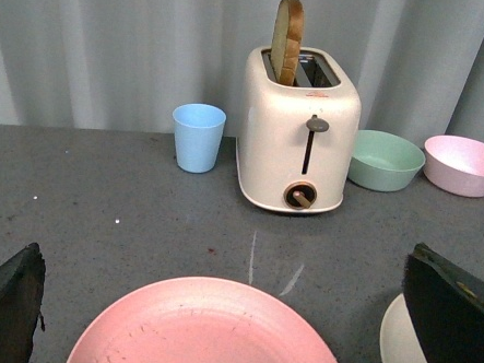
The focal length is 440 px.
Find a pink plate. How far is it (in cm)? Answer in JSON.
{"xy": [191, 348], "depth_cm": 40.4}
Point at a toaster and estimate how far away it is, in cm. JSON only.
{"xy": [298, 129], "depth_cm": 50.3}
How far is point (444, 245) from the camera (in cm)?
54.3
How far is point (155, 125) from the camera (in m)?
0.786
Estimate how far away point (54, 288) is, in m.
0.461
